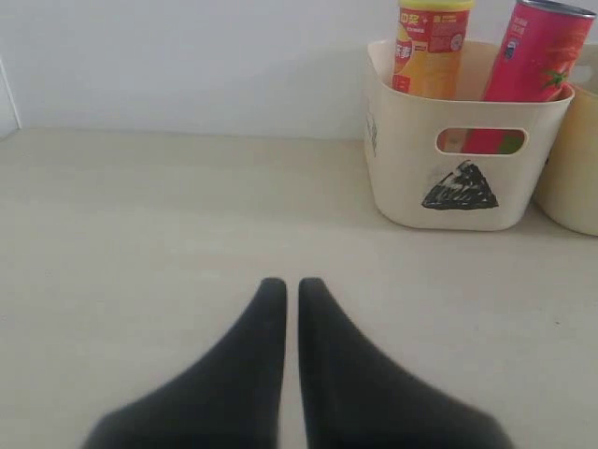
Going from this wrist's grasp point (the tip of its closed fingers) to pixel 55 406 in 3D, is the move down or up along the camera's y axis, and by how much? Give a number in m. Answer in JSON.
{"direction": "down", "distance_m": 0.104}

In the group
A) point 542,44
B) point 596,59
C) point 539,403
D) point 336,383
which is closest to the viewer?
point 336,383

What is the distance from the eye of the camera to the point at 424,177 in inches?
17.43

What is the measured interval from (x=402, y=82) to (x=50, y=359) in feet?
1.29

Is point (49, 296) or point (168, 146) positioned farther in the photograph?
point (168, 146)

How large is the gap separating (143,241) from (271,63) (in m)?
0.32

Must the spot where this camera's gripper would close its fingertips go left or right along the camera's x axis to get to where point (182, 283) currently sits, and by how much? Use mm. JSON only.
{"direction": "left", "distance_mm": 105}

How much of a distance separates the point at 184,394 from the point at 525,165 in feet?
1.43

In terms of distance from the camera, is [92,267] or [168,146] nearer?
[92,267]

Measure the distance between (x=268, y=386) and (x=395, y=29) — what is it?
614 millimetres

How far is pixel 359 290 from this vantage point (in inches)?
16.03

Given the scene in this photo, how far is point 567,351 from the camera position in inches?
13.74

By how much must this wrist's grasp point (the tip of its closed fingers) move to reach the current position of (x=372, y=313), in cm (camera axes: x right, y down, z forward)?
(6.0, 5.9, 26.3)

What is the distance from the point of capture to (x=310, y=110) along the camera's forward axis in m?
0.68

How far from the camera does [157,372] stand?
13.15 inches

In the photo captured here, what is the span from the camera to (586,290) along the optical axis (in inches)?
16.01

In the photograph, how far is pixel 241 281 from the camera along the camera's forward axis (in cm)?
41.9

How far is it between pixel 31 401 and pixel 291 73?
492mm

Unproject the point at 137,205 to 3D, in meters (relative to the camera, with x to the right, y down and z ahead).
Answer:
(-0.184, 0.002, 0.533)

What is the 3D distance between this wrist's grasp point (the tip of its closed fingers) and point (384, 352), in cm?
25.0

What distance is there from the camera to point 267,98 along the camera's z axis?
0.67m

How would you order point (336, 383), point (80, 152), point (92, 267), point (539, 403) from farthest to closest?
1. point (80, 152)
2. point (92, 267)
3. point (539, 403)
4. point (336, 383)

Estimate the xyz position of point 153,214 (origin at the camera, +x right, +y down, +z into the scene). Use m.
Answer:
(-0.160, 0.012, 0.515)

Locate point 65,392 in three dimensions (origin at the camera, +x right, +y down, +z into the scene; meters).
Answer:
(-0.160, 0.130, 0.320)

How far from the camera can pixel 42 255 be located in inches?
17.75

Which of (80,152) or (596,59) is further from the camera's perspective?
(80,152)

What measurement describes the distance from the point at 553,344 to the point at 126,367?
32.0 cm
